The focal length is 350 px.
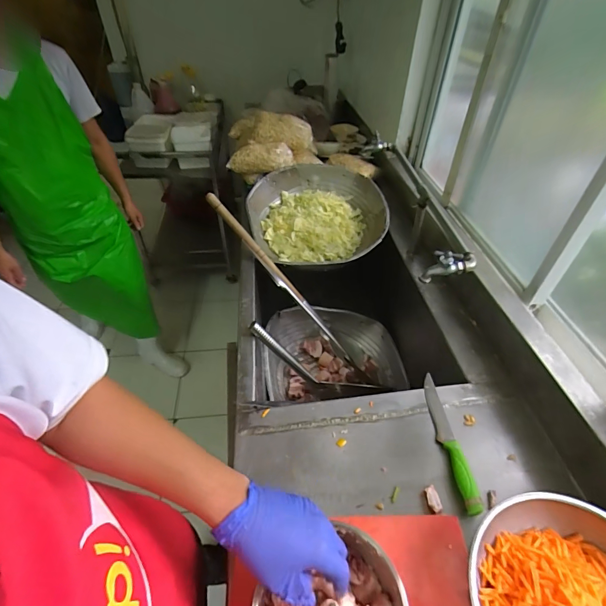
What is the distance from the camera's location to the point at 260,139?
1.281m

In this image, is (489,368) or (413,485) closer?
(413,485)

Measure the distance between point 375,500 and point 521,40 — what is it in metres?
1.073

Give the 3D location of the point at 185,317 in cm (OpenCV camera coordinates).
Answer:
(-68.0, 8.5, 203.5)

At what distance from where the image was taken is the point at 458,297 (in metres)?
0.931

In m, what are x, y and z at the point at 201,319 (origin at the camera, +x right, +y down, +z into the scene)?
(-0.582, 0.093, 2.016)

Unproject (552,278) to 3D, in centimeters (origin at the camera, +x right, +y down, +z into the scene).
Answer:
(54.0, -5.3, 76.4)

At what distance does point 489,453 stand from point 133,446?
59.5cm

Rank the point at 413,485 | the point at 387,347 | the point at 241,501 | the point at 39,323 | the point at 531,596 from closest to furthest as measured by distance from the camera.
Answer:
the point at 39,323 → the point at 241,501 → the point at 531,596 → the point at 413,485 → the point at 387,347

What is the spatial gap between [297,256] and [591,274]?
1.074 m

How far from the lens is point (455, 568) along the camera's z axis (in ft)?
1.637

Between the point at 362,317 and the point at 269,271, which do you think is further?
the point at 362,317

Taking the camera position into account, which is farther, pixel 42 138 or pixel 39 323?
pixel 42 138

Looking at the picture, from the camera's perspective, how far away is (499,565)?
0.494 m

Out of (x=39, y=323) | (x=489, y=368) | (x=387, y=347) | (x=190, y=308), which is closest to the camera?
(x=39, y=323)

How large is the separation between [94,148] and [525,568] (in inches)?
66.76

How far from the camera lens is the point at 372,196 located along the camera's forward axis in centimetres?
131.6

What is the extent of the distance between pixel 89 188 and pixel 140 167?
0.429m

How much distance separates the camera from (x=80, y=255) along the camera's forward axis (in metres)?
1.345

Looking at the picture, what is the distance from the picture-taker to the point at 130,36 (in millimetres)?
2178

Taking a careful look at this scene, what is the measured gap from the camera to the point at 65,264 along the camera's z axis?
135.1 cm

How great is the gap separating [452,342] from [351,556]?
0.542 m

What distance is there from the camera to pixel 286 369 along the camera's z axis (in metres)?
1.149
